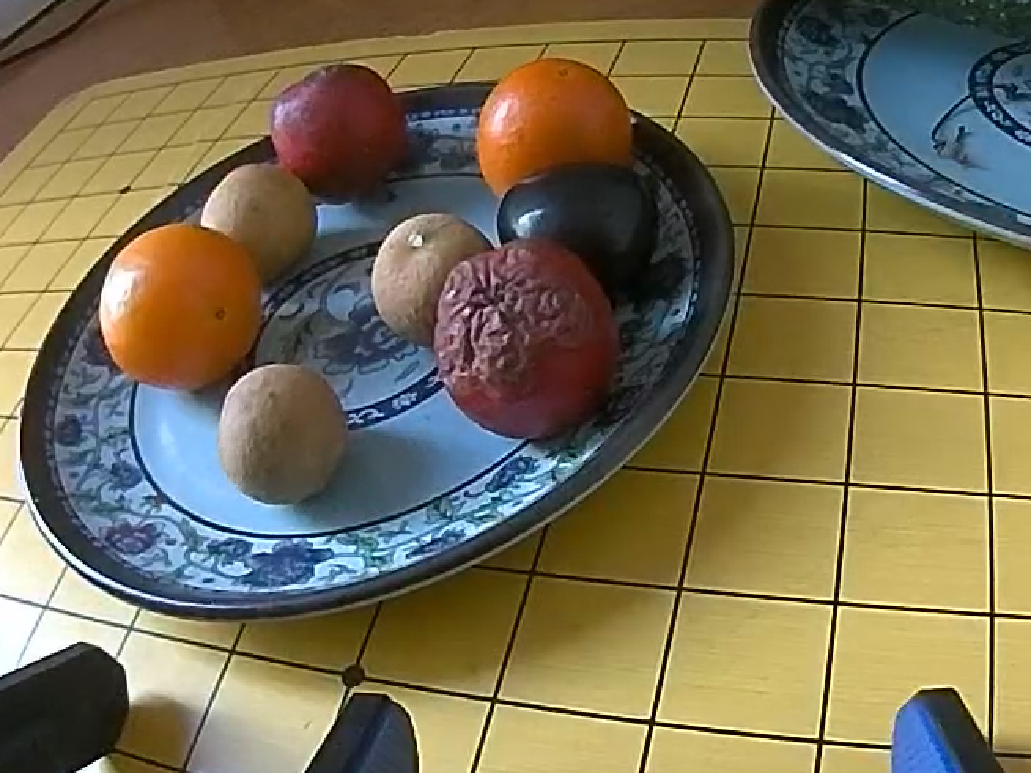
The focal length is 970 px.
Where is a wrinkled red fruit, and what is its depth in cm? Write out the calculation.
Pixel: (529, 343)
Edge pixels: (526, 243), (526, 438)
Span in the image = 438 − 243 = 195 px
Actual span ≈ 3.0 cm
Depth = focal length × actual span ÷ span in the image = 970 × 3.0 ÷ 195 = 14.9 cm
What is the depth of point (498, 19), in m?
0.293
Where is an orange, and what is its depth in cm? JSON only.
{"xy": [180, 307], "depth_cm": 16.3}
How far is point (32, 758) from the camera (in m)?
0.108
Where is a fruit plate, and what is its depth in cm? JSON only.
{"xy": [126, 491], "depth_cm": 16.3}
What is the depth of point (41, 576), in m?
0.161
